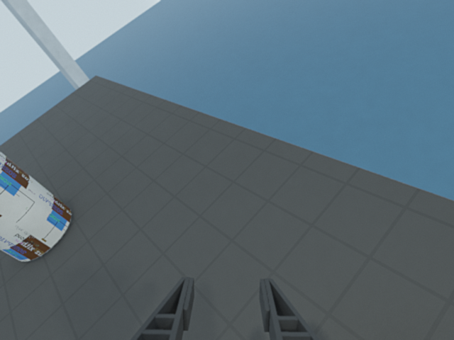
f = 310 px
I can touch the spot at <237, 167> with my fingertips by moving 1.0 centimetres right, 1.9 centimetres up and 17.8 centimetres forward.
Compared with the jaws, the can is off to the left.
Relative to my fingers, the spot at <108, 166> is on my left.
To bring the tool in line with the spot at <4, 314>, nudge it left.
